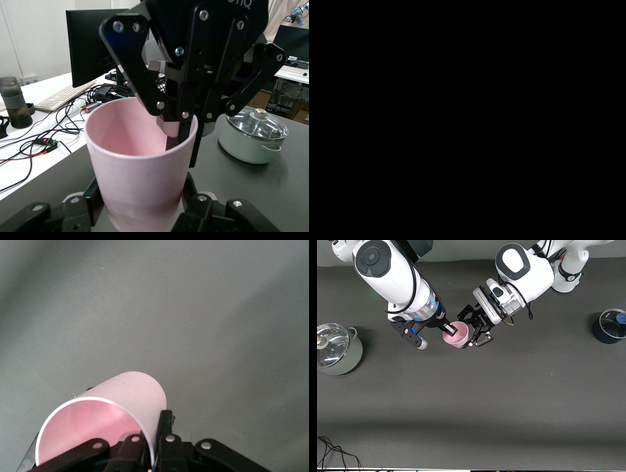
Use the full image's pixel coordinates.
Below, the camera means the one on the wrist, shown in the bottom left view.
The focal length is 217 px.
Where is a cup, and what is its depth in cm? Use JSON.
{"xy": [108, 416], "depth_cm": 19.3}
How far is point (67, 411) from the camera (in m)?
0.15
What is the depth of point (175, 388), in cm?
62.0
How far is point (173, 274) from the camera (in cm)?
51.4
